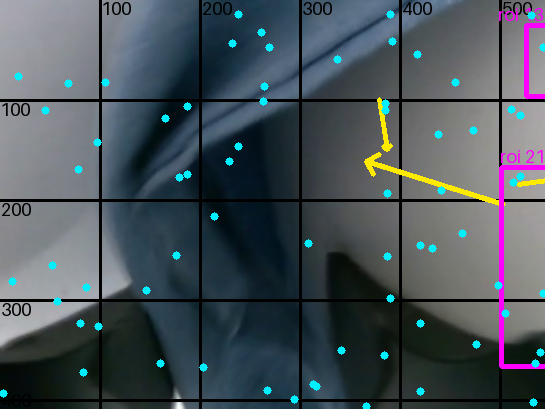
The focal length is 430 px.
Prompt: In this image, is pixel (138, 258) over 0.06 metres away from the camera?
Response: yep

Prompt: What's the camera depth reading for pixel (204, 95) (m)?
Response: about 0.110 metres

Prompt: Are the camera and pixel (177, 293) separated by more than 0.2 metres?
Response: nope

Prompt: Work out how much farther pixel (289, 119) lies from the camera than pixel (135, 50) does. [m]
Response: about 0.034 metres

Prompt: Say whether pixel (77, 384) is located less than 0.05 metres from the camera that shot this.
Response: nope

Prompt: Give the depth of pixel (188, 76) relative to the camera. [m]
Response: about 0.107 metres

